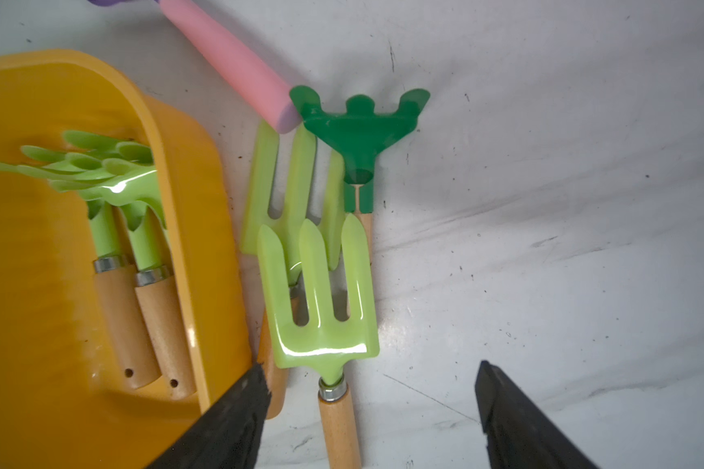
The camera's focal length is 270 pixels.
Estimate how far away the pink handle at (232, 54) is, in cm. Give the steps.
True size ~ 2.2 cm
Opposite edges: (217, 70), (243, 44)
Size in pixels = sqrt((243 - 217)**2 + (70 - 44)**2) = 37 px
Distance = focal length * true size / size in pixels = 270 * 2.2 / 37 = 16.1 cm
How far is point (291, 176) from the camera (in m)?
0.181
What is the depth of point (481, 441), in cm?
20.2
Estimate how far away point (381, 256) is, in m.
0.189
